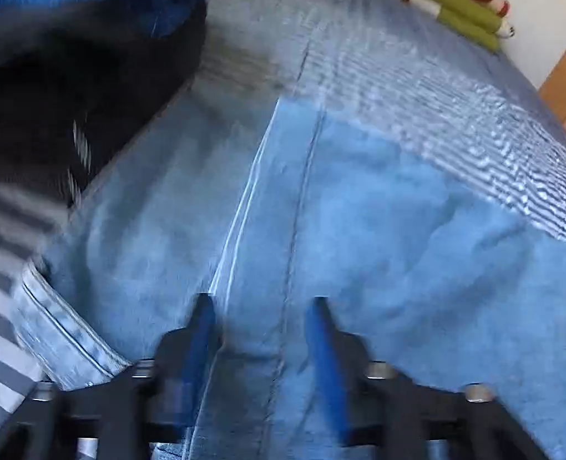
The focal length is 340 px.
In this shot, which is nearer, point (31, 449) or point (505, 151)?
point (31, 449)

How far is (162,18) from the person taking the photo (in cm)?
16.0

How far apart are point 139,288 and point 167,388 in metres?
0.095

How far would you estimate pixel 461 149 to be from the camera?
0.425 metres

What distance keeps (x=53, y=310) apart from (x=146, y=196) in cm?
8.5

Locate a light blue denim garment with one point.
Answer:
(317, 225)

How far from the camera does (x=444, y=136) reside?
42.8 cm

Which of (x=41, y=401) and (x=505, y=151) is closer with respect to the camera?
(x=41, y=401)

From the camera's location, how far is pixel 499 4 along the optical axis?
1.033 m

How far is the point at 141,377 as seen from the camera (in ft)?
0.235

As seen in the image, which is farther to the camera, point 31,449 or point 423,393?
point 423,393

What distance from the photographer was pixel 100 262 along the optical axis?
0.155m

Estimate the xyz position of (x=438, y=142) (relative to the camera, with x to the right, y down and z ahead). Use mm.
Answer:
(209, -112, 410)

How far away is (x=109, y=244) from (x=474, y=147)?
0.494m

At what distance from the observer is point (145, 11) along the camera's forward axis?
15.1 cm

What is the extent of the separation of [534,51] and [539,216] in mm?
1514

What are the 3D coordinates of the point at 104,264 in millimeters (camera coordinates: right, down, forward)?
(-90, 19, 156)

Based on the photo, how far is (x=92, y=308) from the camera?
0.141m
